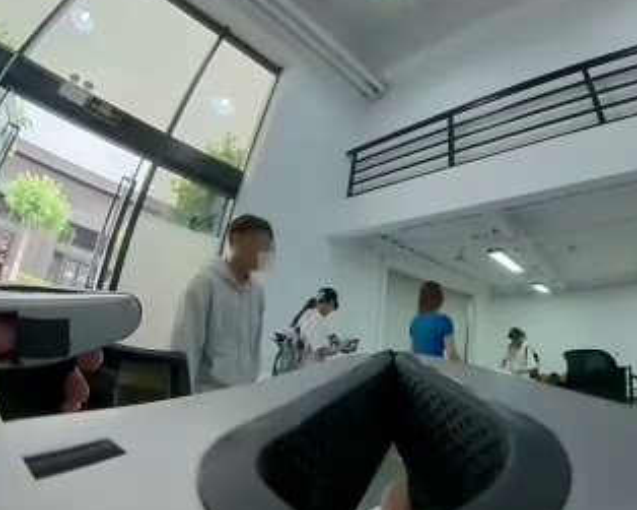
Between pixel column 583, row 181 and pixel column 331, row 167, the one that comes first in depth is pixel column 583, row 181.
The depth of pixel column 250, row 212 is 10.5 feet.
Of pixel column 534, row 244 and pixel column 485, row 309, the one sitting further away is pixel column 485, row 309.
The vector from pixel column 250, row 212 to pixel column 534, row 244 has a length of 11.6 feet.
